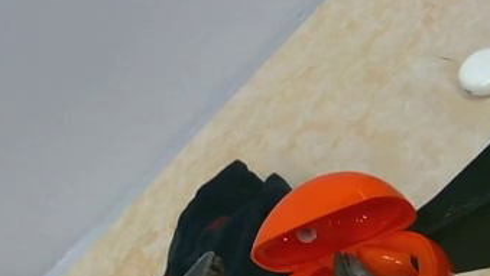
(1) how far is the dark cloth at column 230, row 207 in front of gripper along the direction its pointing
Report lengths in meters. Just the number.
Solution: 0.253
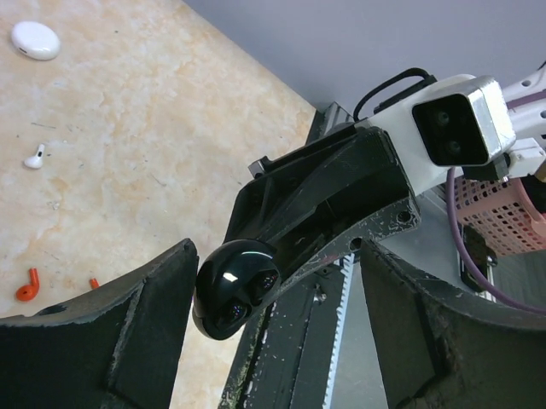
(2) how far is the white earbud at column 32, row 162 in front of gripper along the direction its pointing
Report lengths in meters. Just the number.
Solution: 0.183
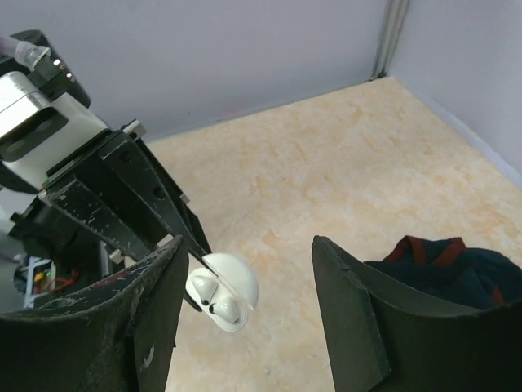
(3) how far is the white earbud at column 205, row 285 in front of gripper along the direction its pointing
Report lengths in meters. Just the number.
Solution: 0.008
